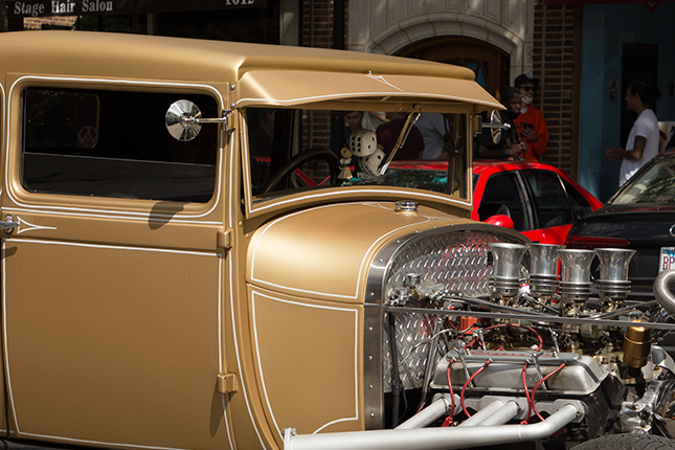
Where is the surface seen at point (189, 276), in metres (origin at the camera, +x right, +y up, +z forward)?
(-0.52, -0.18, 5.54)

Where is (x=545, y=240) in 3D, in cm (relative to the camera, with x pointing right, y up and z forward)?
(162, -12, 1219)

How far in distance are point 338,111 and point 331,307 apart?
100 centimetres

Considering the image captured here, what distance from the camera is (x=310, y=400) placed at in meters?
5.45

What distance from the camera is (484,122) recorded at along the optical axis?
6591mm

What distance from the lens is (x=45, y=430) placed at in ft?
19.3

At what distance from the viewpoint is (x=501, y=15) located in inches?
772

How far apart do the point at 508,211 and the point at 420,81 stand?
6.13m

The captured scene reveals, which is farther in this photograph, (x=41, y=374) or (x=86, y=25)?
(x=86, y=25)

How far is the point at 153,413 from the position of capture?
5.63 m

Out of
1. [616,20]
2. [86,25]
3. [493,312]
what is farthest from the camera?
[86,25]

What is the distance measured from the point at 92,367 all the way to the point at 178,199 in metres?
0.70

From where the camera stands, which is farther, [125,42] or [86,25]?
[86,25]

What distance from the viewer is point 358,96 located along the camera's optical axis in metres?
5.86

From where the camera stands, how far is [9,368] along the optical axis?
19.3 ft

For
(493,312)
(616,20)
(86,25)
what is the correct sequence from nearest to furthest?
(493,312) < (616,20) < (86,25)

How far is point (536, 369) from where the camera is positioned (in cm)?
527

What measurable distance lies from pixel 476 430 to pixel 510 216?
7.34 meters

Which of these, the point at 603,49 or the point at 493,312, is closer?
the point at 493,312

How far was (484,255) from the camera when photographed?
588 cm

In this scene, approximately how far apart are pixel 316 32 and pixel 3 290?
15.4 meters

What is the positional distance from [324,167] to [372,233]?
627 millimetres

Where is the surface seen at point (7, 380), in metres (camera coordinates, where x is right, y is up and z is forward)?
(-1.24, -0.58, 5.89)
